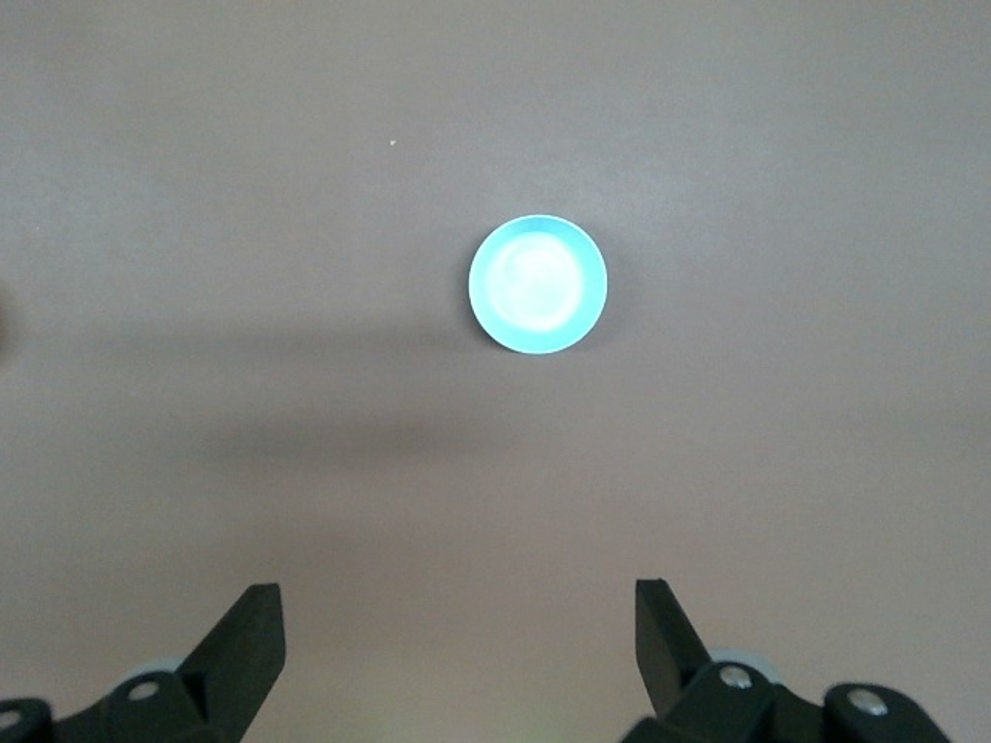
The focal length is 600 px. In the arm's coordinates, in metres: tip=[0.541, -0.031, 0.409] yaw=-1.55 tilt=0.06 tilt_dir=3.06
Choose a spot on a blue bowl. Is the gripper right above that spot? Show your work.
Blue bowl: pixel (538, 270)
Where the gripper would land: (486, 358)
Gap right in the picture ≈ 0.050 m
Gap up in the picture ≈ 0.083 m
Picture right, in the arm's axes = (cos(yaw), sin(yaw)) = (cos(-1.55), sin(-1.55)) = (0.021, -1.000)
Picture up, in the arm's axes = (-sin(yaw), cos(yaw)) = (1.000, 0.021)
Move = gap right · picture right + gap up · picture up = 0.050 · (0.021, -1.000) + 0.083 · (1.000, 0.021) = (0.084, -0.048) m
Goal = tip + move = (0.541, -0.031) + (0.084, -0.048) = (0.625, -0.079) m
Length of the move = √(0.084² + (-0.048)²) = 0.097 m
Lined up (within 0.02 m)? 0.097 ≥ 0.02, so no
